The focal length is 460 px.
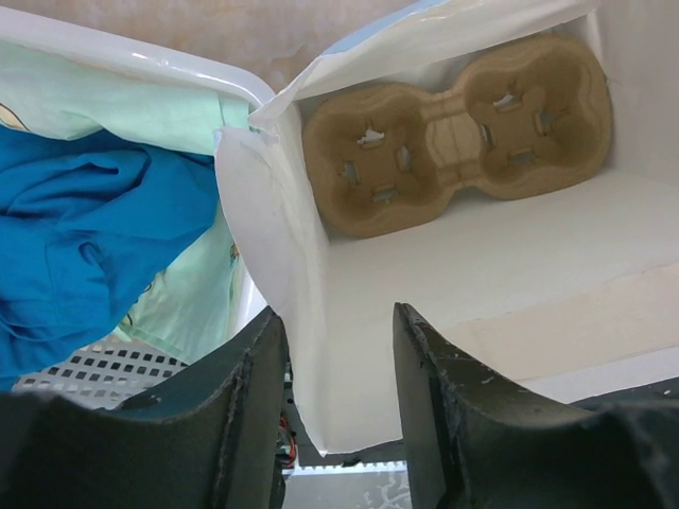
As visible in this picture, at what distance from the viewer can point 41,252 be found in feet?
0.98

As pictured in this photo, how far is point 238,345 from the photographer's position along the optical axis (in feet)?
0.34

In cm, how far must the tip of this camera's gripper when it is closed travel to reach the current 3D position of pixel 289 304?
1.8

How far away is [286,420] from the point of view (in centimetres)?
45.6

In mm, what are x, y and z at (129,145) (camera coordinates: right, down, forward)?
(-133, -69, 289)

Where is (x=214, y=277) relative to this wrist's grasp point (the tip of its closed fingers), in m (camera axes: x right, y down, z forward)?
(-0.103, 0.000, 0.231)

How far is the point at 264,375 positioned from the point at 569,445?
73 millimetres

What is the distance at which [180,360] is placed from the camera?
0.40 metres

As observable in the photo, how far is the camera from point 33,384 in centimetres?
34.2

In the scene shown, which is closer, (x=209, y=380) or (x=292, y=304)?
(x=209, y=380)

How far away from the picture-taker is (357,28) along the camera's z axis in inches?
13.62

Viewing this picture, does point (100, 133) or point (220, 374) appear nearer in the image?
point (220, 374)

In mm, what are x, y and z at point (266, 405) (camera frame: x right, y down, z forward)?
(-17, 34, 104)

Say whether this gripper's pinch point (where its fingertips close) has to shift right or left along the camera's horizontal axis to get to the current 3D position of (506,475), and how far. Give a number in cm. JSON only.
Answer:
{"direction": "right", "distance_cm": 1.9}

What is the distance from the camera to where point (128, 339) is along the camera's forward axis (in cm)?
38.4

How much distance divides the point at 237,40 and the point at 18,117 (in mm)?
161

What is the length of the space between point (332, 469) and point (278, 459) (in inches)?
2.33

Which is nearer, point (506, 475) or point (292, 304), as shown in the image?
point (506, 475)

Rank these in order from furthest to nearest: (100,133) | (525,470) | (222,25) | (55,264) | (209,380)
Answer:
(222,25)
(55,264)
(100,133)
(209,380)
(525,470)

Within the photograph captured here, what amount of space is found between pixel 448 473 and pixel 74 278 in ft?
1.02

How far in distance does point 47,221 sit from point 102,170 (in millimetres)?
53

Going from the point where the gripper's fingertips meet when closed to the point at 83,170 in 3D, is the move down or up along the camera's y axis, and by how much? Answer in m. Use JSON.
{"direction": "up", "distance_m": 0.072}

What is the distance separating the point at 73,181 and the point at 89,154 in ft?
0.09

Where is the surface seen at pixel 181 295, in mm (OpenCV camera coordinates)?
(-134, 35, 389)

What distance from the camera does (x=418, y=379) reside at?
9.8 cm

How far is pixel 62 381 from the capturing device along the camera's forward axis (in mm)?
350

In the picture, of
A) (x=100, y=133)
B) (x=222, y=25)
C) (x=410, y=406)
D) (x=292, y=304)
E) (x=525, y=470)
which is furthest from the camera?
(x=222, y=25)
